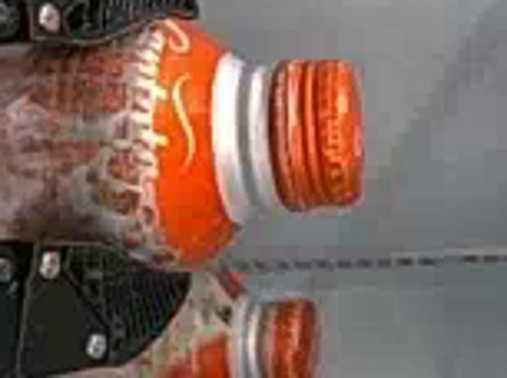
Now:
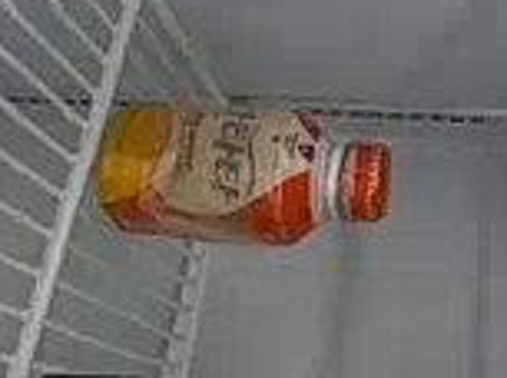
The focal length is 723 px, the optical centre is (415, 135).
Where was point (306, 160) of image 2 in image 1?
[223, 322]
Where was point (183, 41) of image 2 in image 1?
hidden
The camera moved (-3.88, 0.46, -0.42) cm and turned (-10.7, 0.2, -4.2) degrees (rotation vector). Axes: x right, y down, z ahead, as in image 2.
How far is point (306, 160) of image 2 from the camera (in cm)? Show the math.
In image 1: (223, 322)
Lens distortion: small
With the camera's turn undone = (223, 322) rotated by (10.7, -0.2, 4.2) degrees = (218, 169)
Shift in x = 218 − 306 = -88 px
Pixels from centre = 218 − 415 = -197 px
Depth = (focal length × move right − pixels from centre × move ahead) / shift = (723 × (-3.88) − (-197) × (-0.42)) / (-88) = (-2805.24 − 82.74) / (-88) = -2887.98 / (-88) = 32.8 cm
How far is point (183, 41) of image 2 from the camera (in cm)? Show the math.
In image 1: hidden, so can't triangulate
Depth ≈ 41.0 cm
